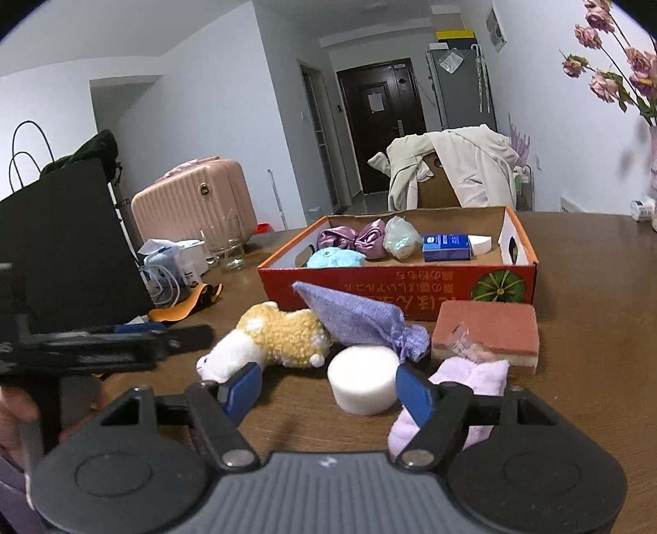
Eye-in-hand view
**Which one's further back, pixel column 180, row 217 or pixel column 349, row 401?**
pixel column 180, row 217

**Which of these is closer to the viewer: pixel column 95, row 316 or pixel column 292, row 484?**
pixel column 292, row 484

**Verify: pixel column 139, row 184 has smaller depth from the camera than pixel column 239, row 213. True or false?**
false

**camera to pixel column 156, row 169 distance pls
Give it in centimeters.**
about 307.9 centimeters

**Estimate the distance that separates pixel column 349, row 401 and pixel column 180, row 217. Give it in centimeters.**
about 63.1 centimeters

